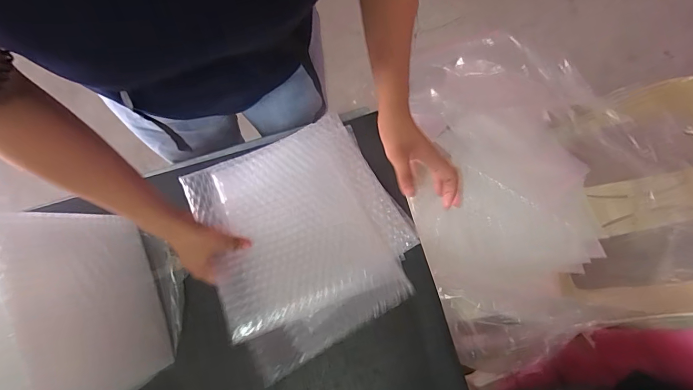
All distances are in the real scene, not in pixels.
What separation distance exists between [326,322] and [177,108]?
0.326 m

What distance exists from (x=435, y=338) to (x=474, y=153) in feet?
1.263

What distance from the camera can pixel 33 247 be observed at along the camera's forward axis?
447 mm

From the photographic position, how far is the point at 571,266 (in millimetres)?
842

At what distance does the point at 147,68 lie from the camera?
13.61 inches

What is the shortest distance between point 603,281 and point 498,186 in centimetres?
30.5

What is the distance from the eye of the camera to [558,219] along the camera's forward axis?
75.5 centimetres

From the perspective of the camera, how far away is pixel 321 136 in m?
0.598

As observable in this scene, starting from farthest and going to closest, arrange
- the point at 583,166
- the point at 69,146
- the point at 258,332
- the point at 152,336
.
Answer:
the point at 583,166 > the point at 152,336 > the point at 258,332 > the point at 69,146

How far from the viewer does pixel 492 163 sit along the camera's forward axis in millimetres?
760

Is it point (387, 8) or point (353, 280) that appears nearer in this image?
point (387, 8)

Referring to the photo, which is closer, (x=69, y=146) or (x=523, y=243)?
(x=69, y=146)

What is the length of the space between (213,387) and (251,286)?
0.215 m

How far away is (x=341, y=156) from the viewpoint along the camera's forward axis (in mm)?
590

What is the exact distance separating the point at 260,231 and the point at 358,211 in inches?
5.74

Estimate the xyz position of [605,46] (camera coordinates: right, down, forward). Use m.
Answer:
(0.938, -0.539, 1.375)

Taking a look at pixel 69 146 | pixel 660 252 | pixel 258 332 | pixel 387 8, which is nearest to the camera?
pixel 69 146

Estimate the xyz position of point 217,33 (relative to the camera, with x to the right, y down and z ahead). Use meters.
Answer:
(-0.128, -0.160, 0.372)

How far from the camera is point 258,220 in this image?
1.802 feet

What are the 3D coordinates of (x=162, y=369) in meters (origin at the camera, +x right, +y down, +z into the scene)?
(-0.282, 0.267, 0.572)

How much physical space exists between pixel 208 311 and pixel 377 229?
0.314m

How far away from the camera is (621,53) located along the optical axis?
136.6 cm

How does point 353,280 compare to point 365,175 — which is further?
point 365,175
